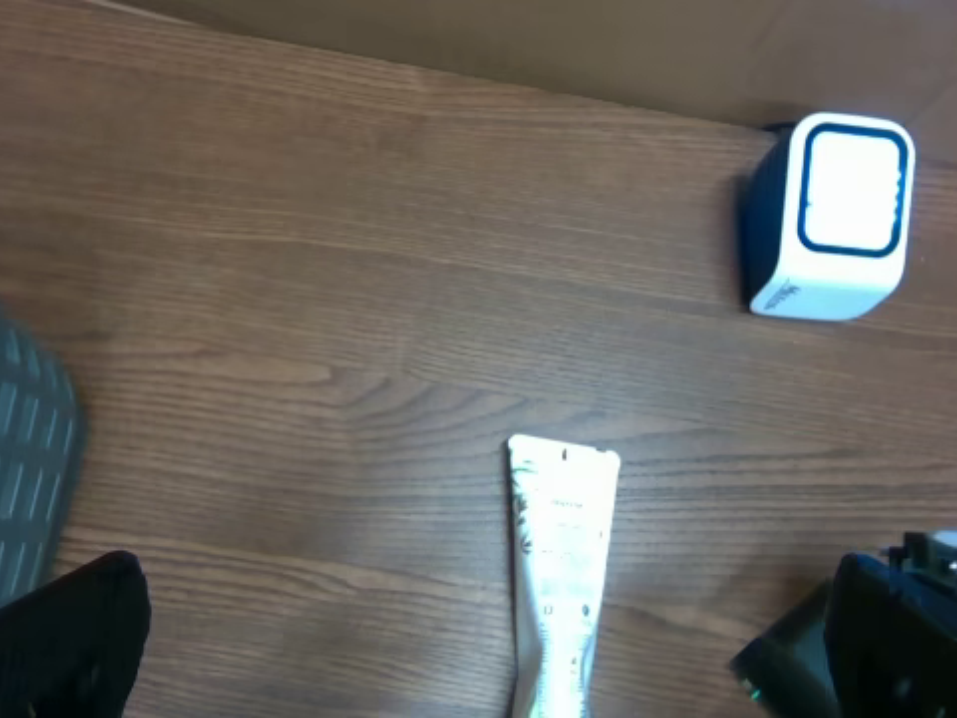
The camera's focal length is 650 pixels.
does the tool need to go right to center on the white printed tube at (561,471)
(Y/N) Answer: Y
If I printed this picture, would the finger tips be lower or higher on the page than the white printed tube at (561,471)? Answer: lower
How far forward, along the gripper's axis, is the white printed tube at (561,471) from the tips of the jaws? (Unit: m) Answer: 0.274
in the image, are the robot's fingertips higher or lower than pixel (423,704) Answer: higher
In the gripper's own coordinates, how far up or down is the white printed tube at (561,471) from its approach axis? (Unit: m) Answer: down 0.176
